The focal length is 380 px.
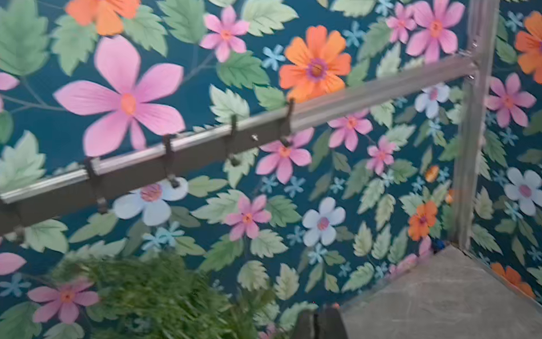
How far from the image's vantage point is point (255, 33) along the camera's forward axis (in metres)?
0.473

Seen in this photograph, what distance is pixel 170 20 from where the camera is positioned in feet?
1.410

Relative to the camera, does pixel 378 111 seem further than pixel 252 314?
Yes

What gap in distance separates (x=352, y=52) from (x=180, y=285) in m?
0.375

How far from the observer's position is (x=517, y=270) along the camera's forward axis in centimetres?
75.6

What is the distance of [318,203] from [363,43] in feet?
0.855

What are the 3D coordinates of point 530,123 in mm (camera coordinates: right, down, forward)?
(459, -74, 613)

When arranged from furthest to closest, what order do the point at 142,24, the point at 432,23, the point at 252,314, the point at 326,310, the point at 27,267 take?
the point at 432,23 > the point at 27,267 > the point at 142,24 > the point at 252,314 > the point at 326,310

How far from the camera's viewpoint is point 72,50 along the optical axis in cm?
40.8

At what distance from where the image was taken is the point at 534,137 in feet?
2.027

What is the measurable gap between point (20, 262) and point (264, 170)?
0.297 metres

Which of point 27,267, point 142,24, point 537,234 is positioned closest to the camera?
point 142,24

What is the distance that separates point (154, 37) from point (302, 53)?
0.189 meters

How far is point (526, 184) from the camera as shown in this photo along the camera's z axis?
66.6cm

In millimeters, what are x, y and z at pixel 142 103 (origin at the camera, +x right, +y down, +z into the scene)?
(-144, -74, 459)

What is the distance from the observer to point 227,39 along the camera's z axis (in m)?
0.463

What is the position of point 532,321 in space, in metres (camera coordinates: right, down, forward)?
(0.471, 0.254, 0.667)

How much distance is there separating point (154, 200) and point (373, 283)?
48.9 centimetres

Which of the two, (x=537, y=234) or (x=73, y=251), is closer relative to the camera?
(x=73, y=251)

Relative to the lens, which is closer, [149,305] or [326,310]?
[326,310]

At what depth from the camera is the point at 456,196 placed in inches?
31.85

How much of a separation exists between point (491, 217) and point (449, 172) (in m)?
0.123

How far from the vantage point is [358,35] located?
53.5 centimetres
